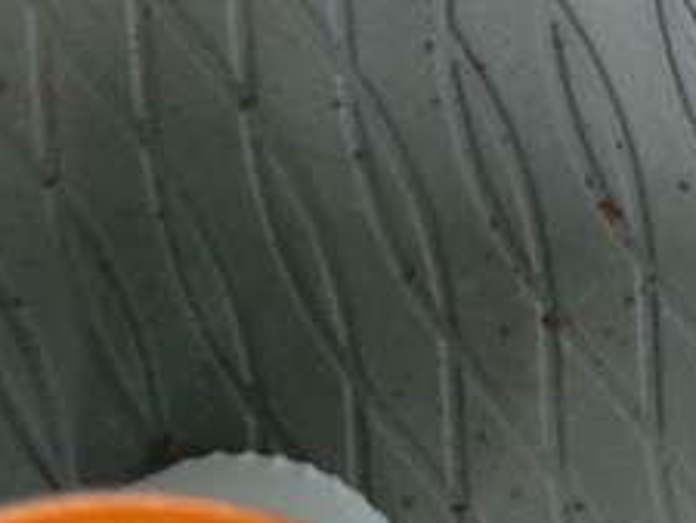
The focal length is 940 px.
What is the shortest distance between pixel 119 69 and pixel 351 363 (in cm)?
3.6

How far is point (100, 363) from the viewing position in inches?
3.64

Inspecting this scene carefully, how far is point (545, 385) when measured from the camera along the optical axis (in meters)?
0.093

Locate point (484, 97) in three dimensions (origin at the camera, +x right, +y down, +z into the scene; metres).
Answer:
(0.013, -0.016, 0.091)

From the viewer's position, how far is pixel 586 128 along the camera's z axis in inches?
3.60

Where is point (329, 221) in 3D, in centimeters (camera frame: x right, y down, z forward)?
(-0.2, -0.4, 9.2)

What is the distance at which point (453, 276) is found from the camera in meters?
0.092

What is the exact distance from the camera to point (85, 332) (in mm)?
92

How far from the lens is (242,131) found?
91 millimetres

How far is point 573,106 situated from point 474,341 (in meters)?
0.025

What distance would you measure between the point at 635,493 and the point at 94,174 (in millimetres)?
61

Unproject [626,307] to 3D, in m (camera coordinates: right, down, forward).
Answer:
(0.027, 0.005, 0.092)

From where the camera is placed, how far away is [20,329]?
0.303 ft

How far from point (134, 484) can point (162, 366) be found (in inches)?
0.46

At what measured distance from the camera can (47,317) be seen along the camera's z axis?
92 millimetres

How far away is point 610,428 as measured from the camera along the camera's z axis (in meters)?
0.093
